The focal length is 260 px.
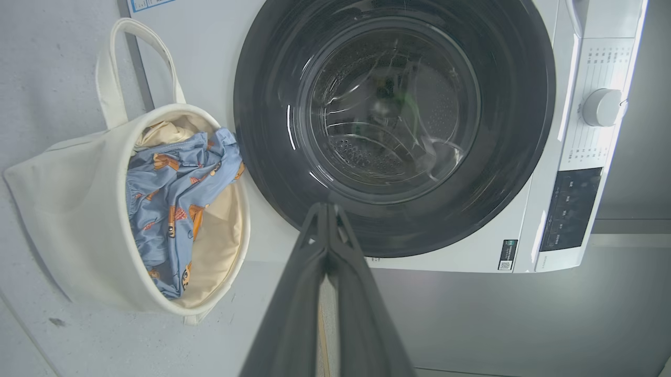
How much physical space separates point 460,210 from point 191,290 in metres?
0.449

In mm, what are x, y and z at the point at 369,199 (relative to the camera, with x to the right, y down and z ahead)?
(65, 31, 474)

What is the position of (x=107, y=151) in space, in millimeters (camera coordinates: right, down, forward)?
(-233, -33, 257)

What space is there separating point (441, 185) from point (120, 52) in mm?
642

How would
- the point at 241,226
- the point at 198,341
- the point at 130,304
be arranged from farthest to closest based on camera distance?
the point at 198,341
the point at 241,226
the point at 130,304

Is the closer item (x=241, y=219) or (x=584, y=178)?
(x=584, y=178)

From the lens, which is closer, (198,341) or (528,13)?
(528,13)

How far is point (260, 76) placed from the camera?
16.00 inches

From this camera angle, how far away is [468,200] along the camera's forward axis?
41.4 centimetres

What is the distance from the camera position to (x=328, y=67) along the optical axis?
434mm

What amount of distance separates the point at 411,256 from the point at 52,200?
515 millimetres

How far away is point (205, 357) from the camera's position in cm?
74.3

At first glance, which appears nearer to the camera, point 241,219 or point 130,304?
point 130,304

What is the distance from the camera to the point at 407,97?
1.432ft

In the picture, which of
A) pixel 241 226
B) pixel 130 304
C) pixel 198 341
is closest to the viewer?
pixel 130 304

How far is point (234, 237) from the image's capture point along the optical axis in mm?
497

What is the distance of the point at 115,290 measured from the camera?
30.5 centimetres

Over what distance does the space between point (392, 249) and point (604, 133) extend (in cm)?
35.7

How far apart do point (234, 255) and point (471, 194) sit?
0.426 m

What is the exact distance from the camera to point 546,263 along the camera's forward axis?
1.382 feet

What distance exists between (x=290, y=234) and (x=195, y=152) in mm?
248

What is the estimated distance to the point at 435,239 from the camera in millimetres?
441

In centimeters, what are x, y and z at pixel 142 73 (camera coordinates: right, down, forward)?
(-36.4, -20.8, 47.5)
